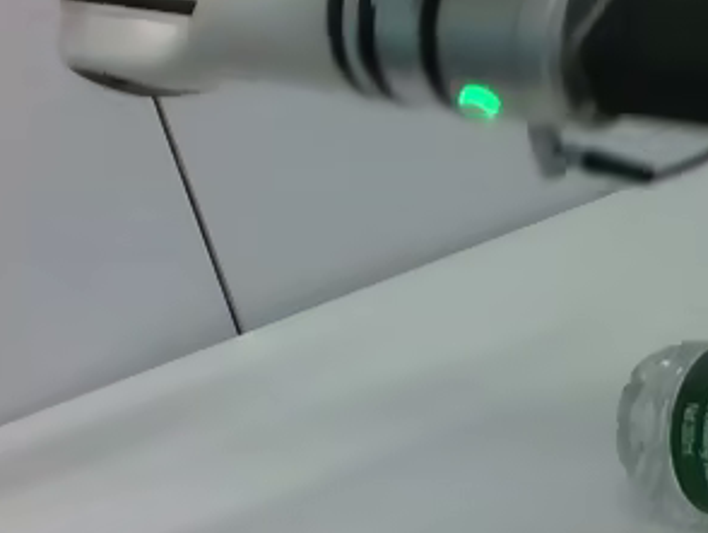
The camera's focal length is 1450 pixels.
Can you tell how far pixel (531, 493) is from the camera?
Maybe 57.0 cm.
Can you tell how far pixel (66, 362) is from the camera?
Maybe 90.3 cm.
Can you tell how far pixel (398, 406) is from the camera?
Maybe 71.2 cm.
